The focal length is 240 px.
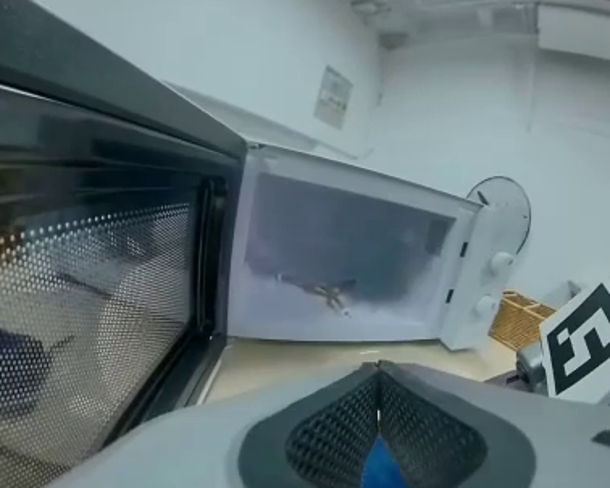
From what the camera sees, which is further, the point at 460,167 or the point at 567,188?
the point at 460,167

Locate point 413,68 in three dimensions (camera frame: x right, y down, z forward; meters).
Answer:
(1.177, -2.120, 2.326)

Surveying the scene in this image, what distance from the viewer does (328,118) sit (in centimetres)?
240.4

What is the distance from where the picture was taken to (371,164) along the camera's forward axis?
2.765 meters

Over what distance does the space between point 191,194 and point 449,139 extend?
265.2 centimetres

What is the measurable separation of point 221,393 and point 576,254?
2548 mm

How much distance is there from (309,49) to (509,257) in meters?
2.496

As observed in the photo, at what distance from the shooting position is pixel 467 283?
1.056ft

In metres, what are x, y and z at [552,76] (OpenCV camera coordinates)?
(2.202, -1.655, 1.254)

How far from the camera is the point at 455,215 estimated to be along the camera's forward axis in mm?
302

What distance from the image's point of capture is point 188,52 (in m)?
1.417

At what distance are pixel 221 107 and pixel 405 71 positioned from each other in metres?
2.176

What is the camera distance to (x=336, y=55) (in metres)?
2.152

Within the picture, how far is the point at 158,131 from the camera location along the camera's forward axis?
0.107 meters

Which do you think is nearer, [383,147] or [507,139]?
[507,139]

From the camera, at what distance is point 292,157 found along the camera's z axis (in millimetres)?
265

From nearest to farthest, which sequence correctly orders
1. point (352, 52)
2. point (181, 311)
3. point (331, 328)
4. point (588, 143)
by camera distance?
point (181, 311) < point (331, 328) < point (588, 143) < point (352, 52)

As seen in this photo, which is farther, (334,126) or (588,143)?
(334,126)

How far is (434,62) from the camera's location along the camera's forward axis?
7.002 ft

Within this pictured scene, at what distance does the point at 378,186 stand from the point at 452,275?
0.195 metres

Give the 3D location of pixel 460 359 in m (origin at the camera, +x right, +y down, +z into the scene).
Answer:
(0.252, 0.200, 0.330)

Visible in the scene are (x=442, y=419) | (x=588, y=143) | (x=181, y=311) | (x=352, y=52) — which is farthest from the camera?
(x=352, y=52)

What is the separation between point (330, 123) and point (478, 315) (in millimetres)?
2543
